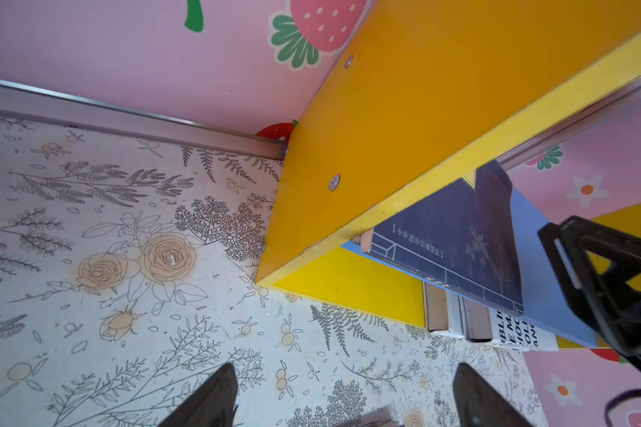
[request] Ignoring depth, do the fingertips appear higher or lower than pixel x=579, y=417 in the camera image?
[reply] higher
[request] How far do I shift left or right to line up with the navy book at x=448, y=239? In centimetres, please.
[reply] right 7 cm
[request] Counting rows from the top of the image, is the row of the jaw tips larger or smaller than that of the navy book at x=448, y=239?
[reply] larger
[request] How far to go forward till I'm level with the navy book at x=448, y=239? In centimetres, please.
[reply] 9 cm
